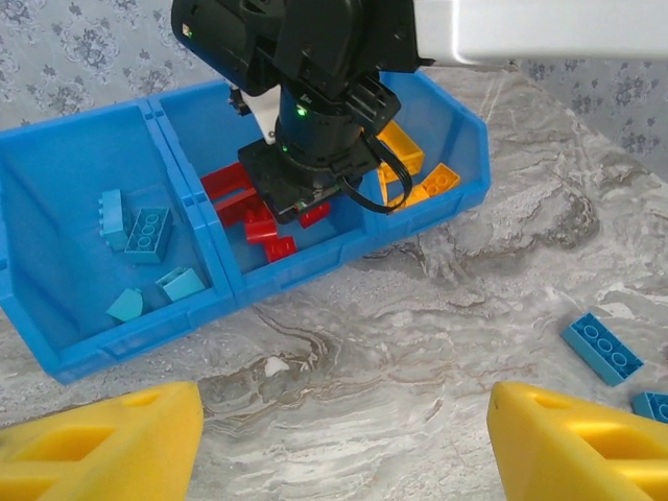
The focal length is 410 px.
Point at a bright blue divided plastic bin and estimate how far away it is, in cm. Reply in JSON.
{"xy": [58, 235], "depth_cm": 44.2}
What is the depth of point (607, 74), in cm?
66.6
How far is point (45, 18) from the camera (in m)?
0.47
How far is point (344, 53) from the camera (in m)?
0.18
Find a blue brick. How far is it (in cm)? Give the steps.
Location: (588, 336)
Edges: (587, 364), (615, 336)
Apparent span = √((615 - 587)² + (364 - 336)²) = 40 px
Physical span ≈ 3.8 cm
Depth = focal length × physical span / apparent span = 410 × 3.8 / 40 = 39.0 cm
